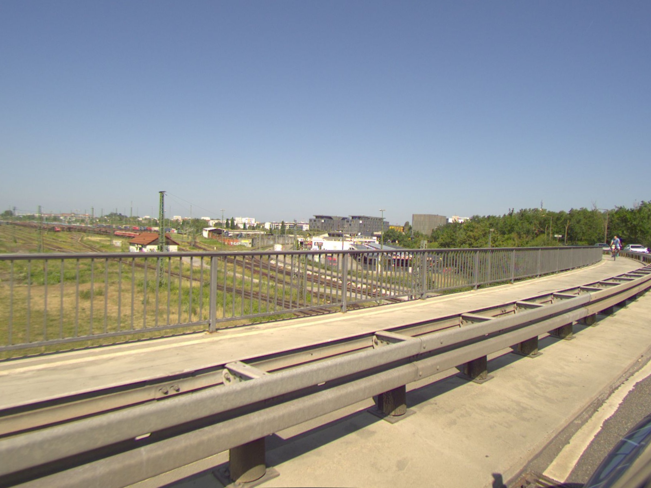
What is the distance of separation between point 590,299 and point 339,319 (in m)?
41.0

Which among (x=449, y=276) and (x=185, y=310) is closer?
(x=449, y=276)

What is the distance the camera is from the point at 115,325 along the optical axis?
3724 centimetres

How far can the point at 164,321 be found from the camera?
40.2 m

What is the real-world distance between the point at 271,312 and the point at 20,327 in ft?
75.2

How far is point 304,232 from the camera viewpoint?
56.1 meters

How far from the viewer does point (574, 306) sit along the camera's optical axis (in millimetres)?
5242

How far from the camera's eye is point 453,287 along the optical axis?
9050 millimetres

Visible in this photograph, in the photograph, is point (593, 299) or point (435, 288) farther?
point (435, 288)

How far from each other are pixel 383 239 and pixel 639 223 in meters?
46.1

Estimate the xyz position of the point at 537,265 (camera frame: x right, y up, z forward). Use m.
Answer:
(6.66, -0.66, 12.99)

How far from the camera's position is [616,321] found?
7085mm

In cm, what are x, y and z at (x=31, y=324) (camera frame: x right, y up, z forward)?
(-2724, -720, 3648)

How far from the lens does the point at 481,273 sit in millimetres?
10108

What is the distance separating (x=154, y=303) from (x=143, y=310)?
171 inches

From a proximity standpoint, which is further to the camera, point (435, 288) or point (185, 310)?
point (185, 310)

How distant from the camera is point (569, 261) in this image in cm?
1625

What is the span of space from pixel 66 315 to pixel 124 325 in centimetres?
810

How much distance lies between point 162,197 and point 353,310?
3225cm

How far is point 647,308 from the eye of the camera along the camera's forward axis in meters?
8.62

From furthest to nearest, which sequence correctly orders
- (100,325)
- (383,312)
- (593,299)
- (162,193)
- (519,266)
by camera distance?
1. (162,193)
2. (383,312)
3. (100,325)
4. (519,266)
5. (593,299)

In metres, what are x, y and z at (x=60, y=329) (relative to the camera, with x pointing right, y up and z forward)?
(-23.83, -7.39, 35.54)

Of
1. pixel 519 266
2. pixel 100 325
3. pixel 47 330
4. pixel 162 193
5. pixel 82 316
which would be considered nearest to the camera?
pixel 519 266
